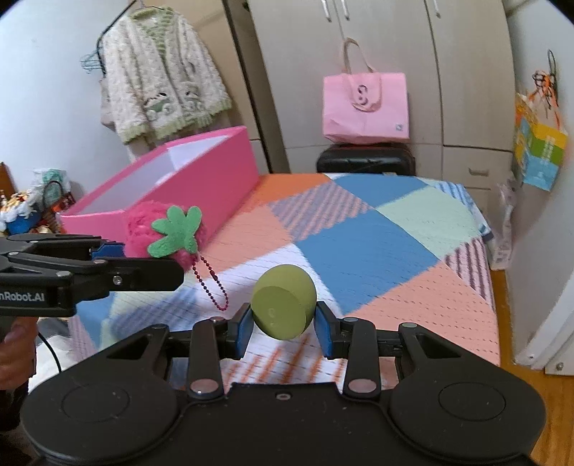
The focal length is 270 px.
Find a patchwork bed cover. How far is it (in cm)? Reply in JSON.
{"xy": [359, 244], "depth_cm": 28.9}
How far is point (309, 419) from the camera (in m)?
0.05
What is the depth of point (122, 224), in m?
0.24
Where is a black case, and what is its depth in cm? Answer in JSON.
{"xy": [366, 161], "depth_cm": 86.1}
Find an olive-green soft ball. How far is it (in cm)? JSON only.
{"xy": [283, 303], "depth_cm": 13.3}
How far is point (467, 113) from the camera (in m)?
0.77
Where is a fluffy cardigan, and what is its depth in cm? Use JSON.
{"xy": [161, 79], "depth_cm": 87.3}
